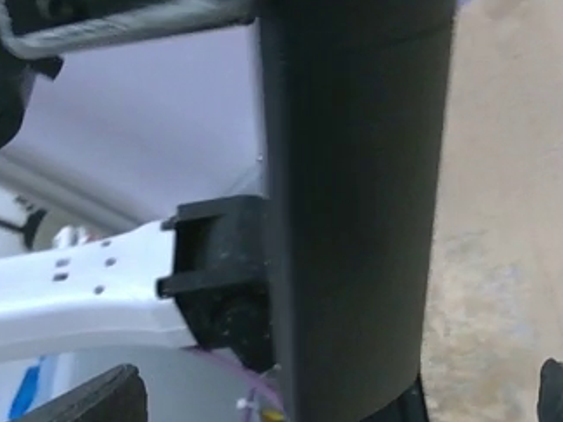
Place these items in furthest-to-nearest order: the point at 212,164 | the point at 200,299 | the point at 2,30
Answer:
the point at 212,164 > the point at 200,299 > the point at 2,30

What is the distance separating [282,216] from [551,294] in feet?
0.944

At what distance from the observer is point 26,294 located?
1.289 feet

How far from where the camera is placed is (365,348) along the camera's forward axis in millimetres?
147

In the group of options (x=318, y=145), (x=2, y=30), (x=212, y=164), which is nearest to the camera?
(x=318, y=145)

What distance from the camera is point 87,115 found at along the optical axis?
0.695 m

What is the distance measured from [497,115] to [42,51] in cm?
38.1

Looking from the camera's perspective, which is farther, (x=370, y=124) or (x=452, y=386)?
(x=452, y=386)

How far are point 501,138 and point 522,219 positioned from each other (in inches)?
2.87

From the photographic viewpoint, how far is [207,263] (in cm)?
38.1

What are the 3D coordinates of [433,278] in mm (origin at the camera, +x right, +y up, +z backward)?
(102, -45, -449)

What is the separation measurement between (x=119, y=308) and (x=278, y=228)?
27.0 centimetres

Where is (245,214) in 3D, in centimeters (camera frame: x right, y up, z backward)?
(-2.0, -0.3, -39.9)

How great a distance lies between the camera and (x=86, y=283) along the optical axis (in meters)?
0.389

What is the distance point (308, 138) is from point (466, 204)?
1.178 ft

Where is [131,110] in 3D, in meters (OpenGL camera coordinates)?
(-0.144, 0.096, -0.694)

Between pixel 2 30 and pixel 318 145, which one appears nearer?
pixel 318 145

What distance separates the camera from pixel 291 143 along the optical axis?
0.391 feet

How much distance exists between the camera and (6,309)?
390 mm

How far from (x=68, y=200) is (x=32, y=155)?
0.056 meters

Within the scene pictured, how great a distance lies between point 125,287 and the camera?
1.250 feet

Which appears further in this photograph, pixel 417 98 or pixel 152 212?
pixel 152 212

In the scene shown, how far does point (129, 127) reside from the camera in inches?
27.92
